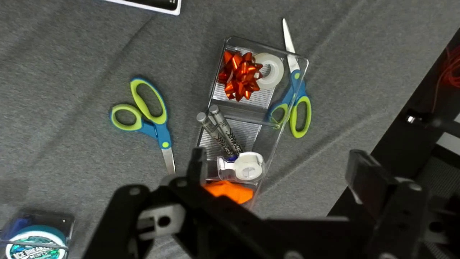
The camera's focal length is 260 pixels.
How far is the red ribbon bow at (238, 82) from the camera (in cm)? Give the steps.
Real size ≈ 6.3 cm
Edge pixels: (235, 99), (245, 53)
Size in the image = sqrt((245 - 235)^2 + (99 - 53)^2) = 47 px
Depth = focal length * real size / size in the image = 260 * 6.3 / 47 = 34.9 cm
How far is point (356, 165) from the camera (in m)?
0.15
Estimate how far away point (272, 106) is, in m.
0.45
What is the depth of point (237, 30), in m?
0.39
